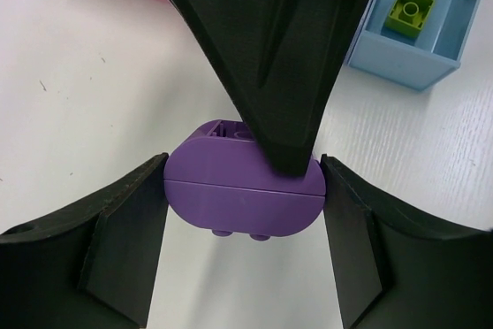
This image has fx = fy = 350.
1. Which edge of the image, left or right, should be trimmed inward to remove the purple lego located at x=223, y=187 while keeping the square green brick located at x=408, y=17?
Left.
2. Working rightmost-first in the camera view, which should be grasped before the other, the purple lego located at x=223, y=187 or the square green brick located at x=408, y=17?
The square green brick.
